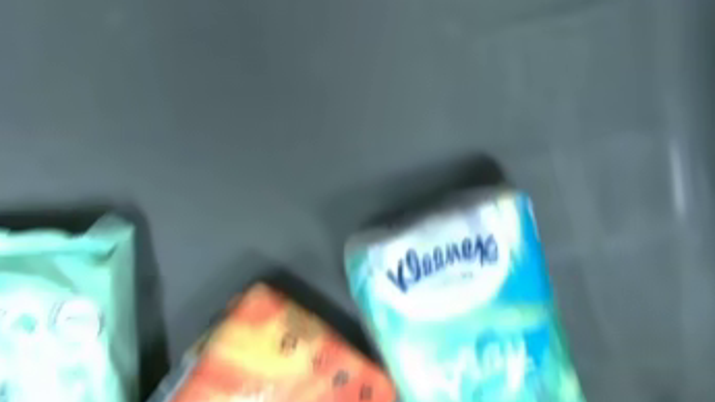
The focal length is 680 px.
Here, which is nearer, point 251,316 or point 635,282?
point 251,316

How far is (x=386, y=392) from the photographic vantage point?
0.185m

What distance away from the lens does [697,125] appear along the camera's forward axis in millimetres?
202

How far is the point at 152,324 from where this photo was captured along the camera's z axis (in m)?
0.204

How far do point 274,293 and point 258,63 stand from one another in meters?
0.066

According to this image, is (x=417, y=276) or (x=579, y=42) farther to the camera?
(x=579, y=42)

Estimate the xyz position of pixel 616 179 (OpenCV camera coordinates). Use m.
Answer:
(0.079, -0.006, 0.207)

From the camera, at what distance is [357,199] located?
0.668 feet

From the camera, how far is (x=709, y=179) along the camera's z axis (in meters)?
0.203

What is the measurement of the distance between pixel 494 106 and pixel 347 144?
45 millimetres

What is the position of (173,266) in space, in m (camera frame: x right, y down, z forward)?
(-0.056, 0.020, 0.202)

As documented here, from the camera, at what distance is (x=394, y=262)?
17.9 cm

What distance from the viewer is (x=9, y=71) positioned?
0.193 m

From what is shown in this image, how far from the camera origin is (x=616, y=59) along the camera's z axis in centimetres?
20.2

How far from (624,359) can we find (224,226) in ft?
0.440

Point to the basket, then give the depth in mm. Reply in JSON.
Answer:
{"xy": [303, 34], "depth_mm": 196}

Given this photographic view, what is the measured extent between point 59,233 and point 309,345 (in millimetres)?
83
